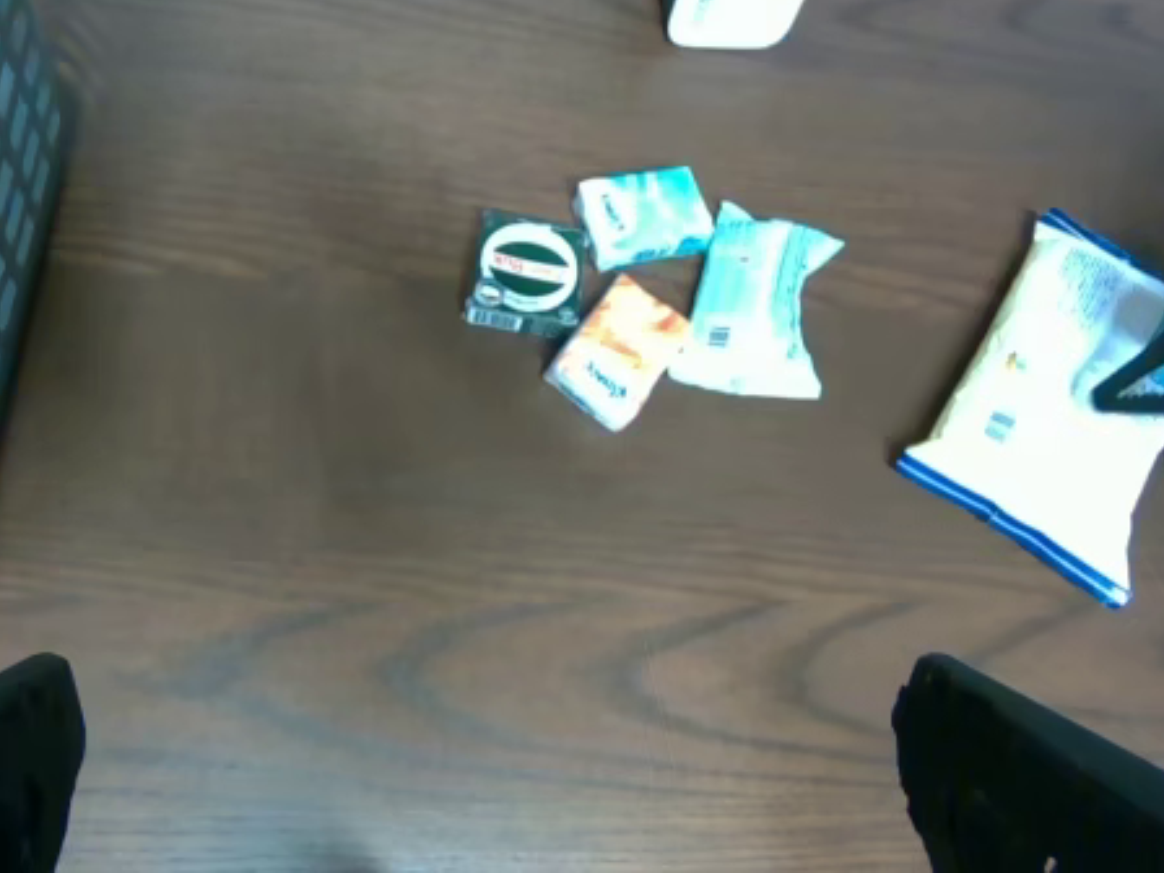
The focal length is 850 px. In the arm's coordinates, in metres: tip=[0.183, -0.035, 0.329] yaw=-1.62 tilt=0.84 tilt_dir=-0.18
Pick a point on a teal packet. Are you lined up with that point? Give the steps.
Teal packet: at (645, 214)
Where the gripper would land if it went straight down: (375, 727)
Offset right in the image ≈ 0.140 m
Offset up in the image ≈ 0.282 m
Image right, in the arm's axes = (cos(yaw), sin(yaw)) = (cos(-1.62), sin(-1.62)) = (-0.049, -0.999)
Image up, in the arm's axes = (-sin(yaw), cos(yaw)) = (0.999, -0.049)
Move = offset right * image right + offset up * image up = 0.140 * (-0.049, -0.999) + 0.282 * (0.999, -0.049) = (0.275, -0.154) m
New position = tip + move = (0.183, -0.035) + (0.275, -0.154) = (0.458, -0.189) m
Length of the move = sqrt(0.275^2 + (-0.154)^2) = 0.315 m
Lined up (within 0.02 m)? 0.315 >= 0.02, so no
